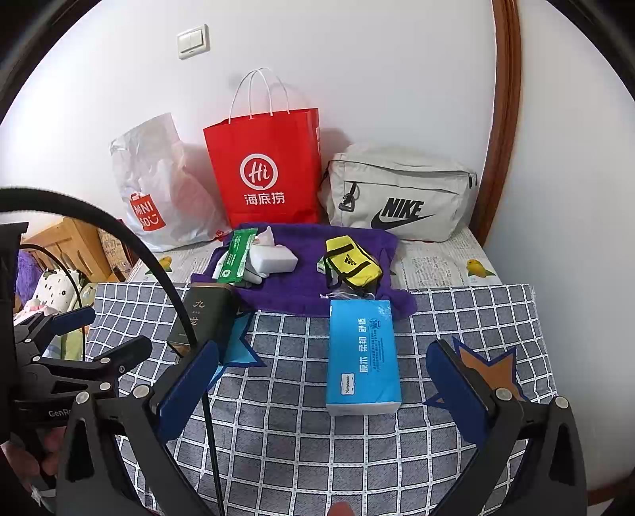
Not the pixel distance, the real one: how far is the yellow pouch at (353, 266) from the Nike pouch at (400, 190)?
(1) 20 cm
(2) 10 cm
Answer:
(1)
I'm wondering whether the yellow pouch at (353, 266) is less wide than 20 cm.
(1) No
(2) Yes
Answer:
(2)
